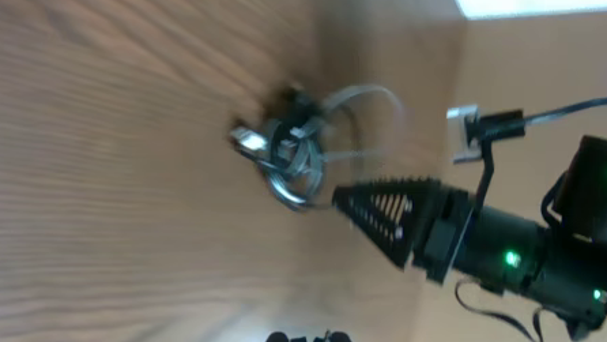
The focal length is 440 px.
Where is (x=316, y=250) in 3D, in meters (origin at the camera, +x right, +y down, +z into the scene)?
(0.016, 0.096, 0.530)

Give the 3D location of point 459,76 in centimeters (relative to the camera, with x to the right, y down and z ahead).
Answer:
(34.3, -20.5, 98.2)

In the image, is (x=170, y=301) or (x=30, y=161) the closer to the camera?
(x=30, y=161)

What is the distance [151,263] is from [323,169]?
0.240m

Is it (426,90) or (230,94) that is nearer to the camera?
(230,94)

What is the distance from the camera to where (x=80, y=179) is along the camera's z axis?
0.875 ft

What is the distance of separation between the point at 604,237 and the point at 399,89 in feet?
1.497

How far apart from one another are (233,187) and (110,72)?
146mm

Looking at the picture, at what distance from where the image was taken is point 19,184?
0.780 feet

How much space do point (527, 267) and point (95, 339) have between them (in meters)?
0.296

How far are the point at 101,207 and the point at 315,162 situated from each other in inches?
9.52

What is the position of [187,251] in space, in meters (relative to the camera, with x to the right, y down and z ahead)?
(-0.092, 0.064, 0.348)

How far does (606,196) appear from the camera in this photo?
0.277 m

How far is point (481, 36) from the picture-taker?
96.7 cm

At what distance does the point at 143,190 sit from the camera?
30.6 centimetres

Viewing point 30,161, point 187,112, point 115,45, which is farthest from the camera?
point 187,112

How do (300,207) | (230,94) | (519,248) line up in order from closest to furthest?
(519,248)
(230,94)
(300,207)

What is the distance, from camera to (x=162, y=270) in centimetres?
32.9

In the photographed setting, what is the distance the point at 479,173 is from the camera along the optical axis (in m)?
0.935

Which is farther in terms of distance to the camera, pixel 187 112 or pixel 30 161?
pixel 187 112

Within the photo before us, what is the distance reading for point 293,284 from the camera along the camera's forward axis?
492 millimetres

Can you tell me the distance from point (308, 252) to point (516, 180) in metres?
0.588

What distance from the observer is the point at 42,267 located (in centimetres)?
25.2
